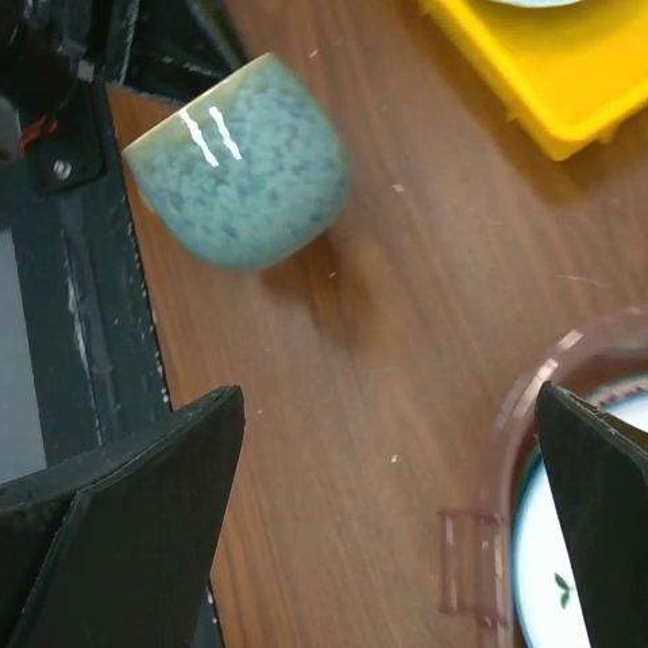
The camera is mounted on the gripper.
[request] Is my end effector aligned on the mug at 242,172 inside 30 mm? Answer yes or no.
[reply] No
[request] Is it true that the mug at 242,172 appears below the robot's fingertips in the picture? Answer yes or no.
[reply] No.
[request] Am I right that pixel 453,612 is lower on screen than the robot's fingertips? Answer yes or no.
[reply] Yes.
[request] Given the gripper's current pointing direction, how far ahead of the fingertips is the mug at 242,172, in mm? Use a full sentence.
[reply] Counting only the direction the gripper points, the mug at 242,172 is ahead of the jaw tips by 129 mm.
